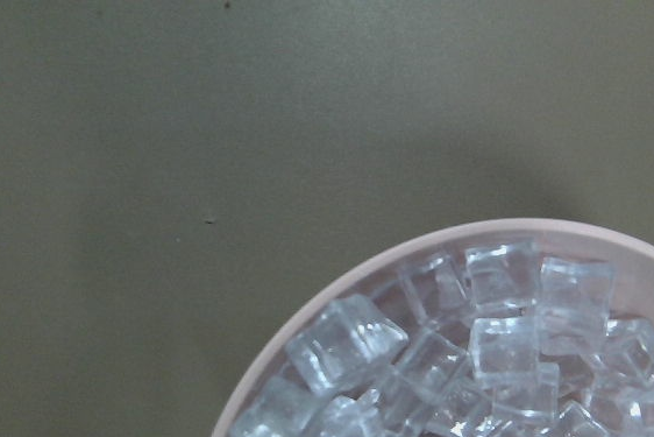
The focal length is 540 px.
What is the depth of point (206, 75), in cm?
24.2
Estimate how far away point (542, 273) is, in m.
0.183
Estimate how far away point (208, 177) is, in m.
0.245
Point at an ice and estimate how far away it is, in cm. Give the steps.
Position in the image: (336, 354)
Opposite edges: (306, 382), (381, 312)
Span in the image = sqrt((381 - 306)^2 + (382 - 312)^2) = 103 px
Physical span ≈ 3.4 cm
Depth = focal length * physical span / span in the image = 540 * 3.4 / 103 = 17.8 cm
